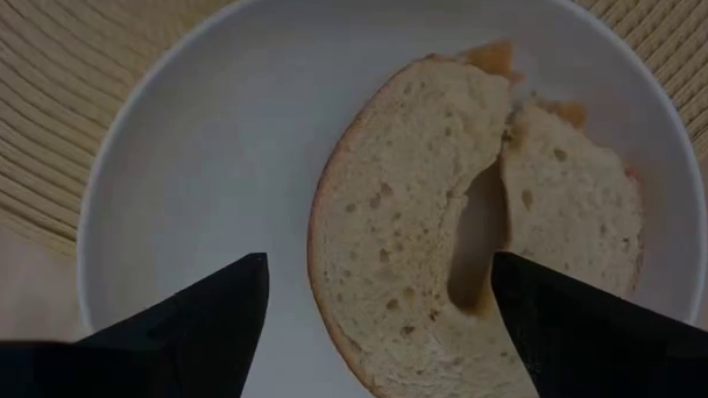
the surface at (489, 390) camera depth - 11 cm
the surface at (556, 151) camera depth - 11 cm
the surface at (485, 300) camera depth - 11 cm
